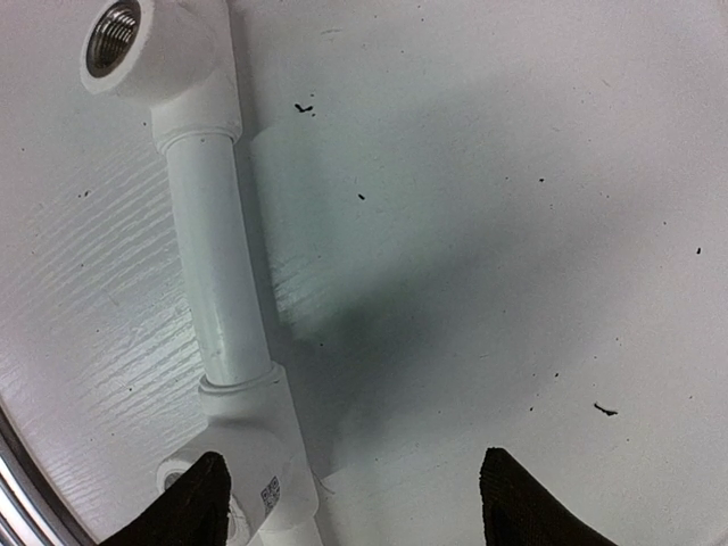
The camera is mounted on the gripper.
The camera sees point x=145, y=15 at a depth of 8.7 cm.
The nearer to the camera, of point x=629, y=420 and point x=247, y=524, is point x=247, y=524.
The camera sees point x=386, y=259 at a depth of 15.8 cm.
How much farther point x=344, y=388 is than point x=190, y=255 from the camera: 3.0 cm.
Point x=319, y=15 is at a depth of 14.8 cm.
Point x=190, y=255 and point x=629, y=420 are 23.7 cm apart.
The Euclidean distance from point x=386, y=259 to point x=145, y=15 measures 12.5 cm.
